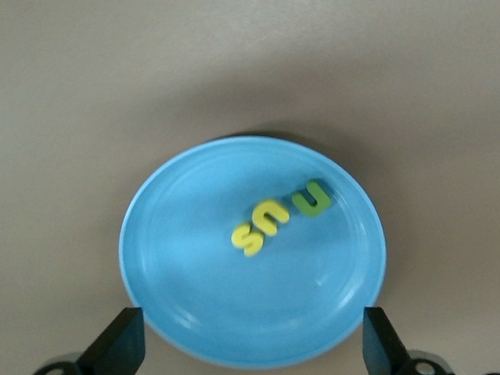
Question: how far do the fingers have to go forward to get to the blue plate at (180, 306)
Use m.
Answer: 0.132 m.

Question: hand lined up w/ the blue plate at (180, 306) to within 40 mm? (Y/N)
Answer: N.

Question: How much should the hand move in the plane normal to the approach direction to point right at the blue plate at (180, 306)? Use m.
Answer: Left: 0.069 m / down: 0.056 m.

